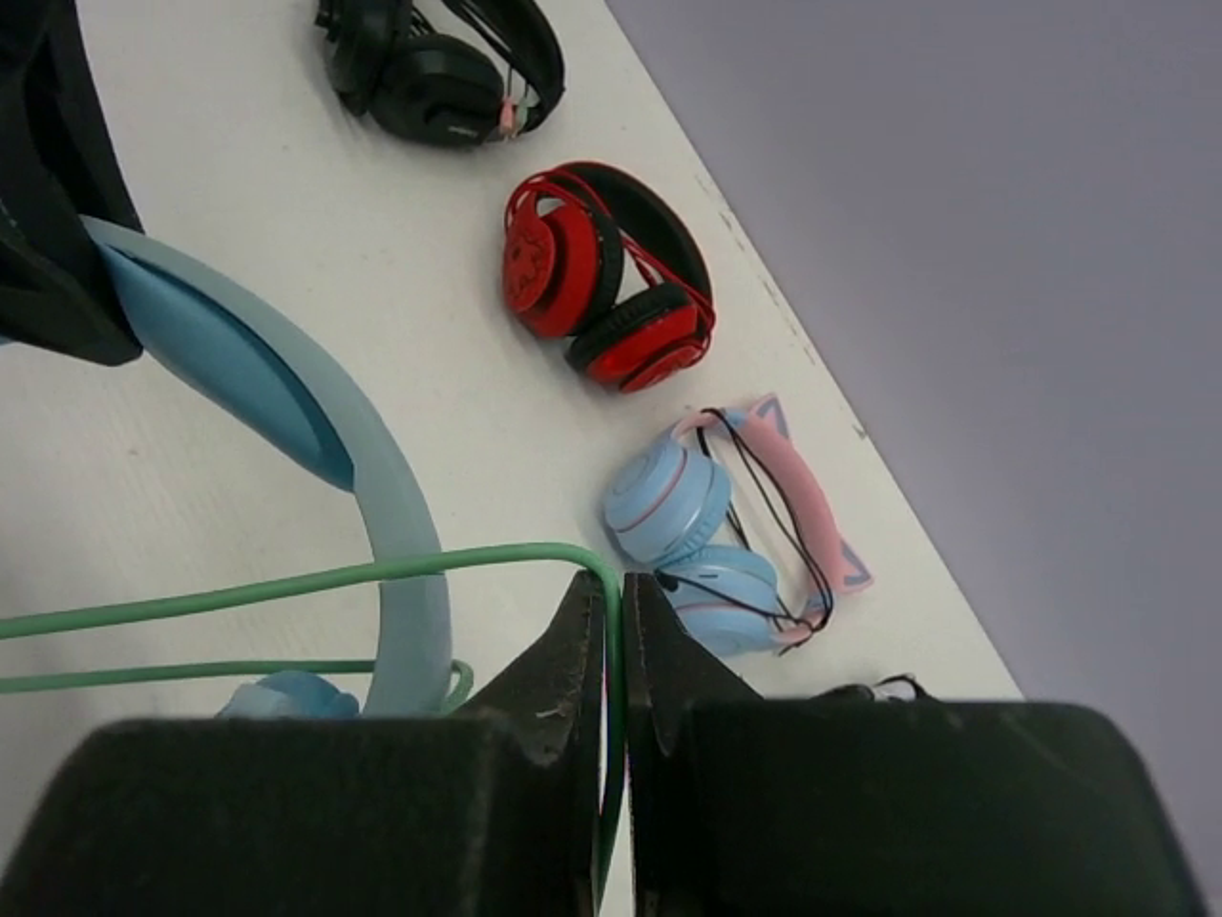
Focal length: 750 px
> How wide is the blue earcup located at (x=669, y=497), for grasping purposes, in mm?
78 mm
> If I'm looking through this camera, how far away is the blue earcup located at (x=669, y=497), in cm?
45.3 cm
